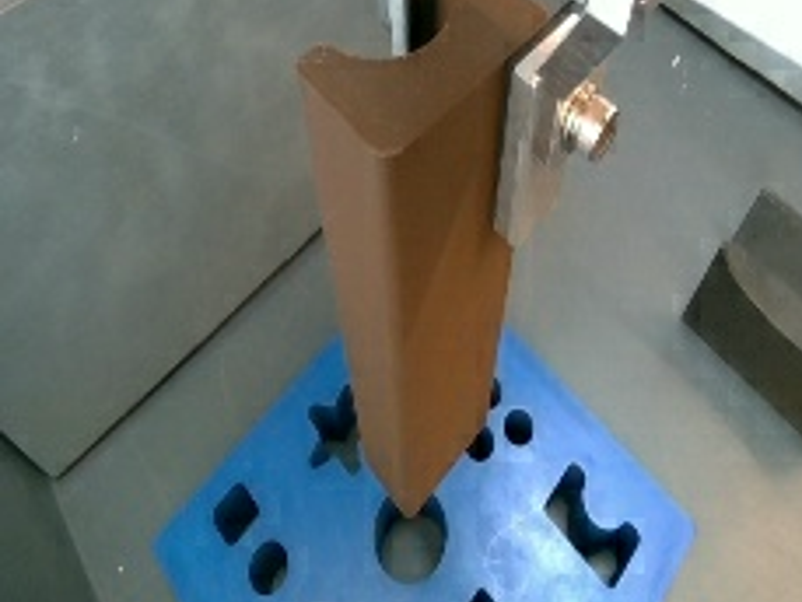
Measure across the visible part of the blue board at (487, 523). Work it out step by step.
True size ~ 30.4 cm
Edges: (173, 523), (688, 523)
Apparent size = 688 - 173 = 515 px
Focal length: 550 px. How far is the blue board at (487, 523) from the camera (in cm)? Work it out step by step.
Distance = focal length * true size / apparent size = 550 * 30.4 / 515 = 32.5 cm
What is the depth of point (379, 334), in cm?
14.6
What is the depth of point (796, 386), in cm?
37.4
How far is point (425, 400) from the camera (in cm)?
17.4
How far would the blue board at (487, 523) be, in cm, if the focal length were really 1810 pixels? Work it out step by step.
Distance = focal length * true size / apparent size = 1810 * 30.4 / 515 = 106.8 cm
